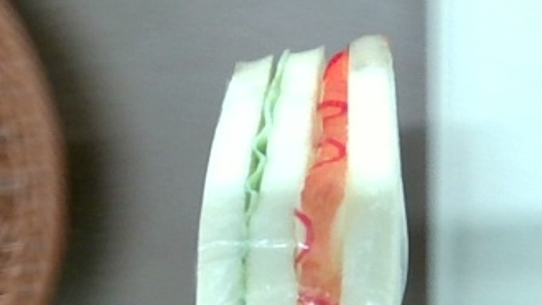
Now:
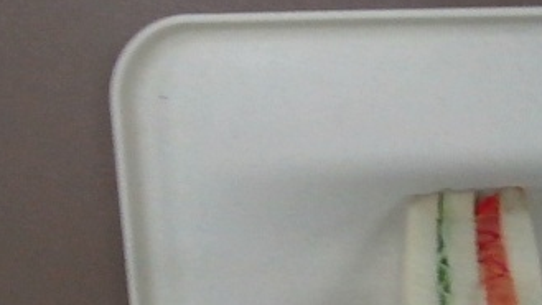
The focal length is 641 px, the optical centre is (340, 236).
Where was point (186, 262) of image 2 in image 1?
[477, 141]
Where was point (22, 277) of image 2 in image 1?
hidden
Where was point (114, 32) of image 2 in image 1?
out of view
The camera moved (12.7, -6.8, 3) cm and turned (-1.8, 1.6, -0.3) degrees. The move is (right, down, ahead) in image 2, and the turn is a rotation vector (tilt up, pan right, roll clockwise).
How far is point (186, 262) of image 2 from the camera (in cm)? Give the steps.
Match in image 1: (477, 141)
Lens distortion: small
With the camera's turn undone = (477, 141) rotated by (1.8, -1.6, 0.3) degrees = (460, 122)
Disparity in x = 460 - 186 = 274 px
Pixels from centre = 460 - 340 = 120 px
Depth = (focal length * move right - pixels from centre * move ahead) / disparity = (641 * 12.7 - 120 * 3) / 274 = (8140.7 - 360) / 274 = 7780.7 / 274 = 28.4 cm
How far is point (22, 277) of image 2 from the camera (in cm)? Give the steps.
Match in image 1: hidden, so can't triangulate
Depth by eye: about 29.3 cm
